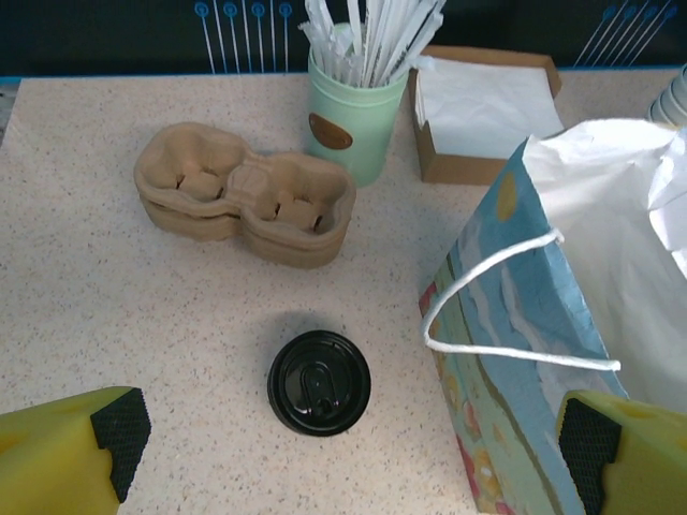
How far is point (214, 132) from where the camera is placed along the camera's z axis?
1.441 ft

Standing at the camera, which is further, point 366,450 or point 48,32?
point 48,32

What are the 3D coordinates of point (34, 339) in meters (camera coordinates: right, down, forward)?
(-0.307, 0.082, 0.411)

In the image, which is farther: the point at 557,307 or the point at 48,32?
the point at 48,32

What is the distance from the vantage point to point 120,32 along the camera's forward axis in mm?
558

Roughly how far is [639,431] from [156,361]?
1.391 ft

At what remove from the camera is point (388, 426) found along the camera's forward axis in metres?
0.405

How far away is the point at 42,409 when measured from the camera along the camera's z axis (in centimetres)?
7.8

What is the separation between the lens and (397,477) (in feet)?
1.262

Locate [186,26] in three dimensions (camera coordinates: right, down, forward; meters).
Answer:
(-0.214, -0.315, 0.564)

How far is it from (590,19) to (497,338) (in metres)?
0.638

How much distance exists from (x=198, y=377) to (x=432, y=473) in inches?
9.55

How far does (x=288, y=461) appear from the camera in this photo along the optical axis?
0.382 m

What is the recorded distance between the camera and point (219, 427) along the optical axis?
0.390 metres

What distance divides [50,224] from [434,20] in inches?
18.23

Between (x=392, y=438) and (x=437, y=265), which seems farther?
(x=437, y=265)

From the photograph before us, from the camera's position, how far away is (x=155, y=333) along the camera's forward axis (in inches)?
16.79
